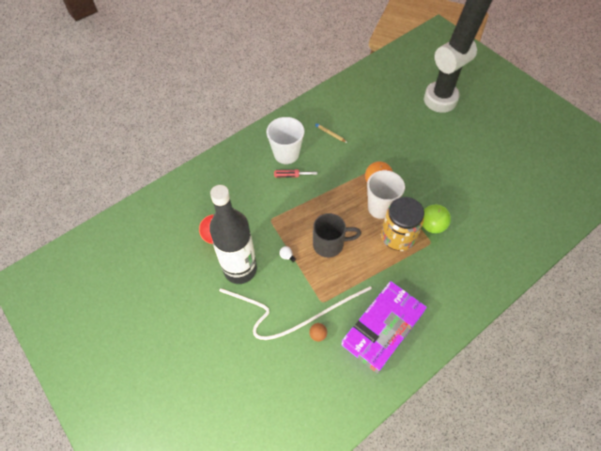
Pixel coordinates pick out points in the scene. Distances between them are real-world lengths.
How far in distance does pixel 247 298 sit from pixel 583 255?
1655 millimetres

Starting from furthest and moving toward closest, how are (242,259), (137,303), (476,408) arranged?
(476,408)
(137,303)
(242,259)

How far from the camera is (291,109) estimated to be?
132.2 cm

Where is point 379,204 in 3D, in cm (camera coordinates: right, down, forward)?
(17.6, -4.7, 107.6)

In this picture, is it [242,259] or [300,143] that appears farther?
[300,143]

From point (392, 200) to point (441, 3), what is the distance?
1531 mm

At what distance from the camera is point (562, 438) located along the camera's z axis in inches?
66.61

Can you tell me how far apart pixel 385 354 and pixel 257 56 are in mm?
2145

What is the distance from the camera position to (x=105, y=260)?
1095 millimetres

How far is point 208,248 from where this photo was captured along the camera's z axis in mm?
1108

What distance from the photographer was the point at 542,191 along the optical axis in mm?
1179

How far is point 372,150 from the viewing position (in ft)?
4.092

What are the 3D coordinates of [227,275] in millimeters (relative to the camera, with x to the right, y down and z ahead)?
(-156, 108, 1040)

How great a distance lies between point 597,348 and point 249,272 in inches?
60.35

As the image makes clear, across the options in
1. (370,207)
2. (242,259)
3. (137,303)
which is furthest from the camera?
(370,207)

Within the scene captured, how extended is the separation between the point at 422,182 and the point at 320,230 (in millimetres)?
291

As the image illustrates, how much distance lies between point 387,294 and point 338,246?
14.7 cm

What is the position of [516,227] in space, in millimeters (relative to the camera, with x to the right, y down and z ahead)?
(504, 5, 1128)

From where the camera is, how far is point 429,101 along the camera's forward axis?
1.299 m

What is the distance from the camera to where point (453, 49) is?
3.786 feet

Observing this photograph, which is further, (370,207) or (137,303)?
(370,207)

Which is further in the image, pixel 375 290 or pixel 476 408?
pixel 476 408

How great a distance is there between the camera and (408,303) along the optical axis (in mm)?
997
